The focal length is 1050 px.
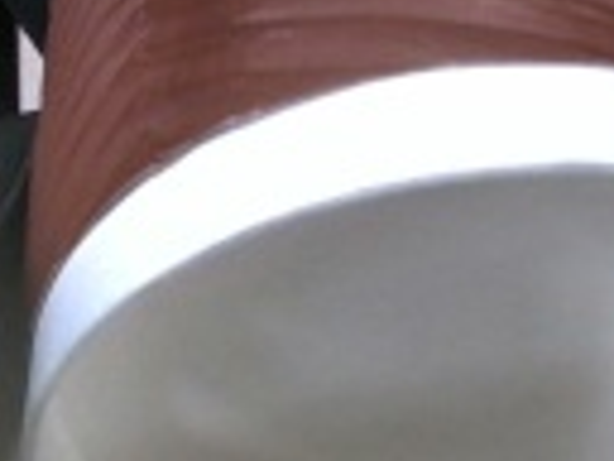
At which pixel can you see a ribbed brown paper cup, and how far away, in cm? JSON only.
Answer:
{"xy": [434, 136], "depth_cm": 5.4}

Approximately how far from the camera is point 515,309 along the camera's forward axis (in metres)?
0.07

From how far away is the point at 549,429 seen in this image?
0.08 metres

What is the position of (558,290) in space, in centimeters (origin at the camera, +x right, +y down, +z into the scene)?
(1.5, 0.4, 6.4)

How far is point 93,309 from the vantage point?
0.06m

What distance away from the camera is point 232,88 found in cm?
5.8

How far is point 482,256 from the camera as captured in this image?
61 millimetres

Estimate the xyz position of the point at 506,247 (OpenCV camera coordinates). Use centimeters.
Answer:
(1.1, 0.1, 6.0)

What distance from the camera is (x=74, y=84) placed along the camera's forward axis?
0.229 ft

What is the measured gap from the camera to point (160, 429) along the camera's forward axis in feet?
0.23

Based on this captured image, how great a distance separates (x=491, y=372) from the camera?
0.07m
